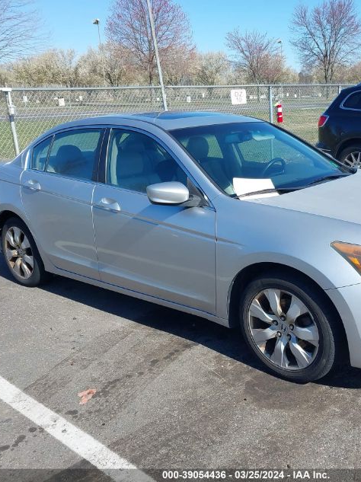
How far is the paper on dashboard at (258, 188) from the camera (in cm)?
366.4
